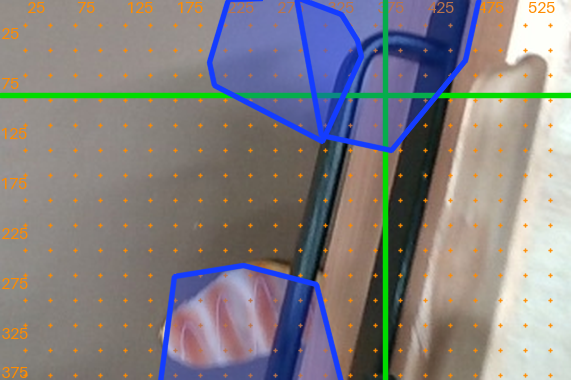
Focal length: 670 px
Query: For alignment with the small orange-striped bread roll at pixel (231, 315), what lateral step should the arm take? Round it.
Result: right by 3 centimetres
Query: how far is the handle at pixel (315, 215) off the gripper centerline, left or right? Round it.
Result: right by 5 centimetres
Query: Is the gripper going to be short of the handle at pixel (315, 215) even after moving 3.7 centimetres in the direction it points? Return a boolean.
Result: true
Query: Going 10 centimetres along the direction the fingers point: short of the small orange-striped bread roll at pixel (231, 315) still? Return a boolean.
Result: true
